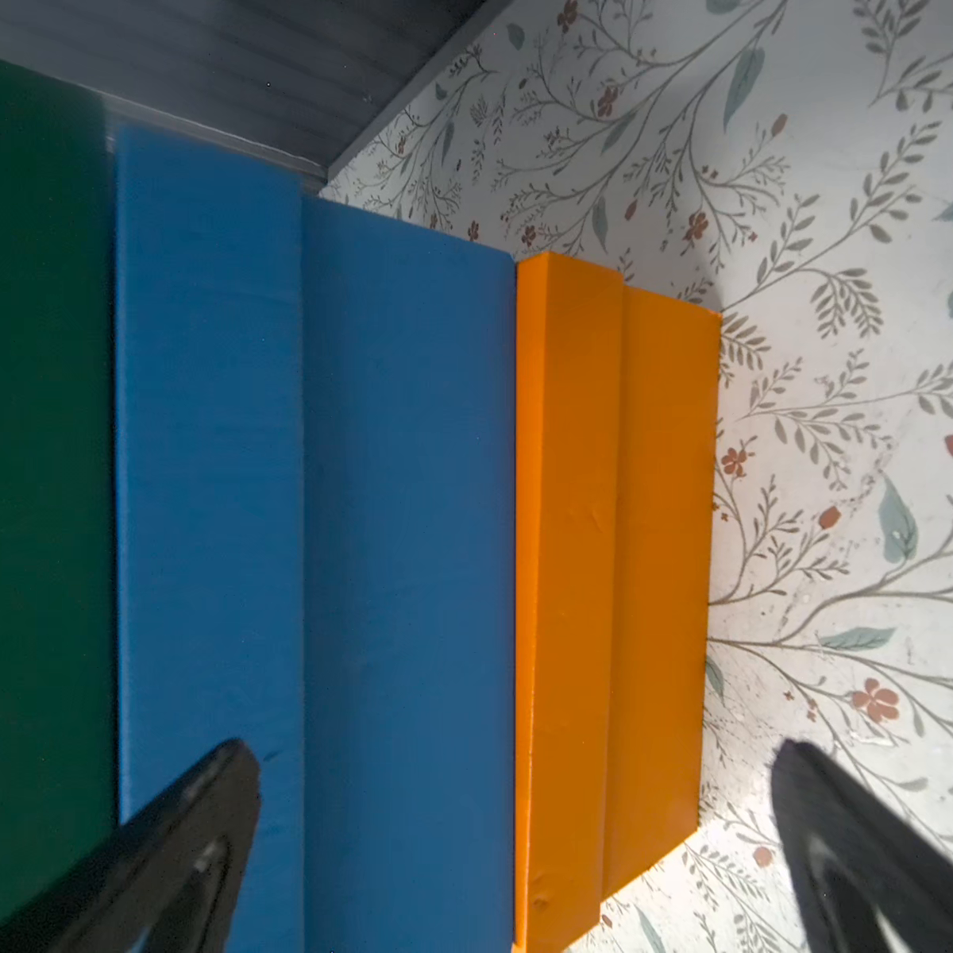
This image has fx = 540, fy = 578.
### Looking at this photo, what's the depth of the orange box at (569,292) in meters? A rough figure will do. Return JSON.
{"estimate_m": 0.19}

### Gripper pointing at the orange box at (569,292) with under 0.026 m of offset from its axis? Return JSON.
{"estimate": false}

